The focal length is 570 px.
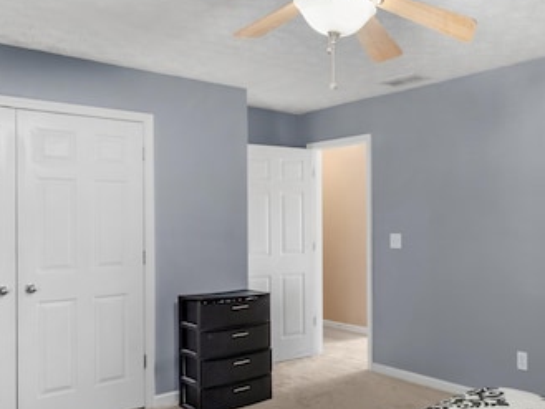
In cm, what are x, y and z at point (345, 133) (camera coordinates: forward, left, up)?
(531, -69, 65)

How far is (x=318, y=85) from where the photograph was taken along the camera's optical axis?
4.63 meters

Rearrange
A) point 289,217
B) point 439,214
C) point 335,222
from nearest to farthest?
point 439,214, point 289,217, point 335,222

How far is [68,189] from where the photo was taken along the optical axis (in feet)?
13.2

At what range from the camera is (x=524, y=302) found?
375 cm

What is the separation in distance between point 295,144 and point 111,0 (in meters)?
3.04

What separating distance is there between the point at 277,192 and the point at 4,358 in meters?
2.67

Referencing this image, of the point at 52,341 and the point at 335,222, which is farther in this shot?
the point at 335,222

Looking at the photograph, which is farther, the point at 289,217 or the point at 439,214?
the point at 289,217

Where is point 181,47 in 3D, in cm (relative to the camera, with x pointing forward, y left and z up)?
(372, 54, 96)

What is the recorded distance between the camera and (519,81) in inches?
151

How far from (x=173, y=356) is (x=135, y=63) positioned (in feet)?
6.91

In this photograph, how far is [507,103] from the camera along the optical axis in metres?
3.92

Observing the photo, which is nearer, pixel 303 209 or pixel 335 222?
pixel 303 209

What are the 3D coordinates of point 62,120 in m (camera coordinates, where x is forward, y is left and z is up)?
(4.02, 1.33, 0.54)

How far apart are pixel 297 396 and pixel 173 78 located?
256 centimetres

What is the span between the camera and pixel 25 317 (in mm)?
3847

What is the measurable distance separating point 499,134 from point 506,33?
0.91 metres

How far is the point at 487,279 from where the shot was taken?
3994mm

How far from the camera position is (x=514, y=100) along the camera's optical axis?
12.7 feet

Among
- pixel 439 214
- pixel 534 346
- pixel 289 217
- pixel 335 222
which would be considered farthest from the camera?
pixel 335 222

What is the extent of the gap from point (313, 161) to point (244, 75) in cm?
156

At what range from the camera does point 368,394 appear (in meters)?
4.26
